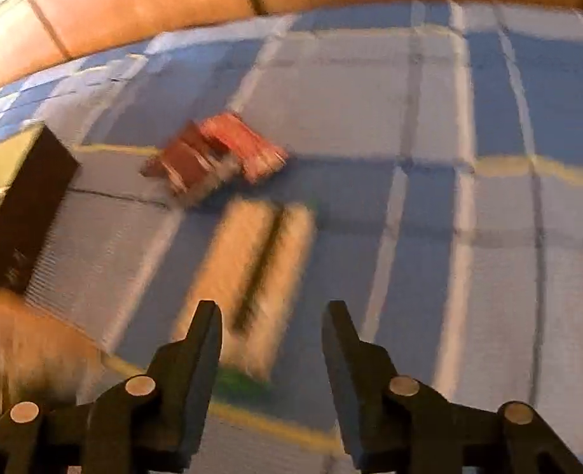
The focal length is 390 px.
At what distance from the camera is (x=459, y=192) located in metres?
0.201

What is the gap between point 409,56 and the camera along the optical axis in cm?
27.8

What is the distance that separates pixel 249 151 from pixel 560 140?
0.201 metres

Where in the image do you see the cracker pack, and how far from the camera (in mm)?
(260, 272), 187 mm

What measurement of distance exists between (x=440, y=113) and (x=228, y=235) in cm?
15.8

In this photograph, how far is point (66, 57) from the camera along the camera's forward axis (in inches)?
21.76

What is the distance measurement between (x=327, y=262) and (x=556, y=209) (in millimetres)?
129

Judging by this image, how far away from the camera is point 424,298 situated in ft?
0.573

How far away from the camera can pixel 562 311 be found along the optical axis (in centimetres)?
14.8

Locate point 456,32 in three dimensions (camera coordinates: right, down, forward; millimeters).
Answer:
(145, -172, 281)

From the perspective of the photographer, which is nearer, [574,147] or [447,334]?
[447,334]

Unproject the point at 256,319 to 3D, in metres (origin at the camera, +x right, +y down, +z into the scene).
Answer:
(-0.015, 0.037, 0.173)

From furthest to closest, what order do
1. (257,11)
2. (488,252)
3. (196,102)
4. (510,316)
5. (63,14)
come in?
(63,14) → (257,11) → (196,102) → (488,252) → (510,316)

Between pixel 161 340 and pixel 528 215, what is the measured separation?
205mm

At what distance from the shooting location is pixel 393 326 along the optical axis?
0.563 ft

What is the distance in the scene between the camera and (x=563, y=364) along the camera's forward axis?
0.135 metres

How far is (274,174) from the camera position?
0.244 metres

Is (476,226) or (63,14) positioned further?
(63,14)
